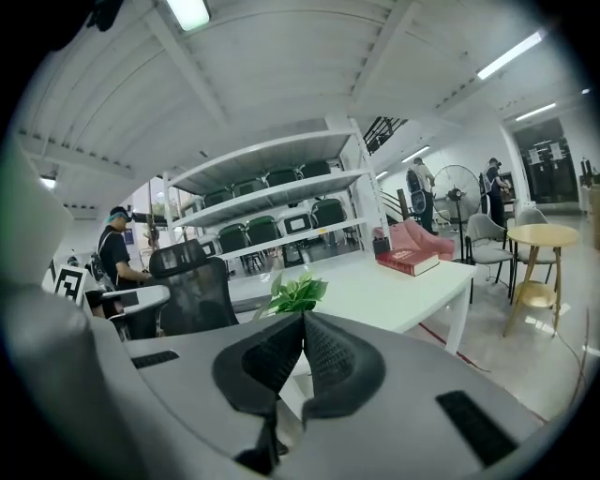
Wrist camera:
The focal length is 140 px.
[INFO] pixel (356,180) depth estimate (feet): 5
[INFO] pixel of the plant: (299,292)
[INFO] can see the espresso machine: no
